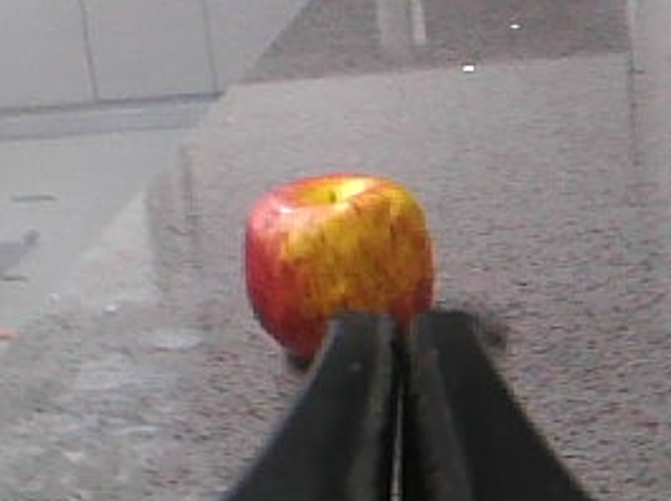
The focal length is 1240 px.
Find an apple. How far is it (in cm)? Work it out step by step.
Position in the image: (340, 244)
Edge pixels: (249, 288), (426, 228)
Size in pixels = sqrt((426 - 249)**2 + (288 - 228)**2) = 187 px
Actual size ~ 6.9 cm
Depth = focal length * actual size / size in pixels = 1240 * 6.9 / 187 = 45.8 cm
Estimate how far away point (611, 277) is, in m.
0.521
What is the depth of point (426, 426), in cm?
10.0
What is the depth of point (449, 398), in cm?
10.3
